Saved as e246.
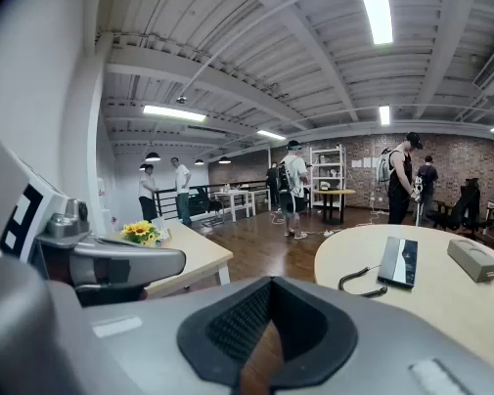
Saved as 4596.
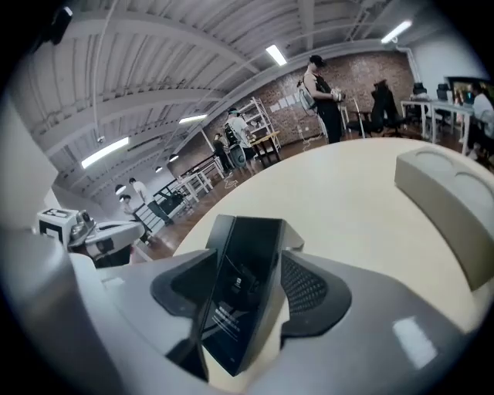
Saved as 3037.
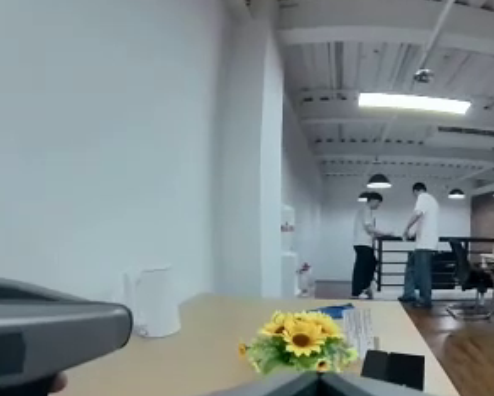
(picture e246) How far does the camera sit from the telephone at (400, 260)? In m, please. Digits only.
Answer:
0.29
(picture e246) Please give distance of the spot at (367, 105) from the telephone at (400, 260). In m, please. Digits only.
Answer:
4.31
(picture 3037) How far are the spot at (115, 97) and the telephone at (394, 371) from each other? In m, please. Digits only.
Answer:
1.12
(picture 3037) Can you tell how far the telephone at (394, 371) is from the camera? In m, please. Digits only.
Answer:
0.33
